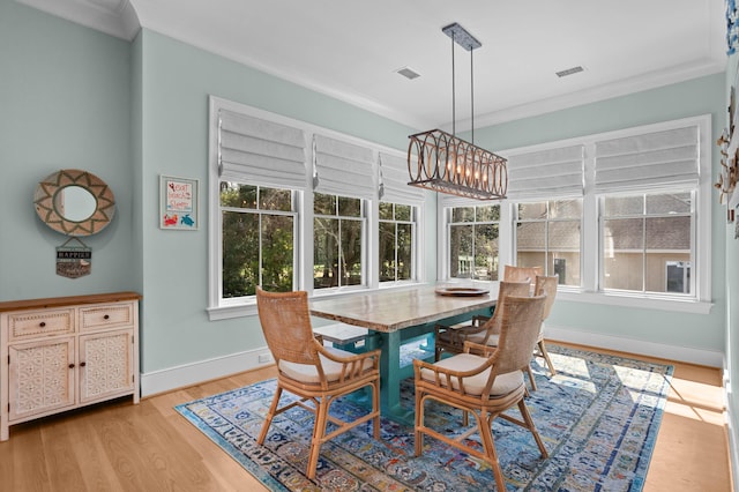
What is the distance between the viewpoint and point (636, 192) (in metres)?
4.44

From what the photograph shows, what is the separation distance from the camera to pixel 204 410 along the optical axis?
2912 millimetres

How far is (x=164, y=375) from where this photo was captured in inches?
129

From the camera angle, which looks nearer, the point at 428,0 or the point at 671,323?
the point at 428,0

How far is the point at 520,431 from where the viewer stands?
8.52 ft

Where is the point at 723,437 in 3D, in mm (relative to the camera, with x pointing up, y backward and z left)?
(-1266, -2527, -2344)

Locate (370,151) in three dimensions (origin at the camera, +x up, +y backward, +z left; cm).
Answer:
(126, -510, -1)

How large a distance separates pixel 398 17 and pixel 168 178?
7.88ft

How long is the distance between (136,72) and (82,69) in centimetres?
41

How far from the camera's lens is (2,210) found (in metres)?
2.83

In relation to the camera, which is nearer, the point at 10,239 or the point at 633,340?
the point at 10,239

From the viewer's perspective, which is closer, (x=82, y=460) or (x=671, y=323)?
(x=82, y=460)

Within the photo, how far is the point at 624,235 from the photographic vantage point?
4594 mm

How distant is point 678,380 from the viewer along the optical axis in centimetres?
355

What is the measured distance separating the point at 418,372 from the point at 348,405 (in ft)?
3.06

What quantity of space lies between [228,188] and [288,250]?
0.93m

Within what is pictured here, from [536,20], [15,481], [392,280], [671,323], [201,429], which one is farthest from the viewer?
[392,280]

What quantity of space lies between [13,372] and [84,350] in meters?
0.39

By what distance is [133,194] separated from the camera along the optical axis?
134 inches

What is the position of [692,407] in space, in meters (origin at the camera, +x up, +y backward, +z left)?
(-1.26, -2.99, -2.53)

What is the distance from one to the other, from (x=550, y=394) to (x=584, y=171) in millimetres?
2923

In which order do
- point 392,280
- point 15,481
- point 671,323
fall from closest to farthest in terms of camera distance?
point 15,481 < point 671,323 < point 392,280

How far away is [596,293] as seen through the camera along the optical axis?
4.68 meters
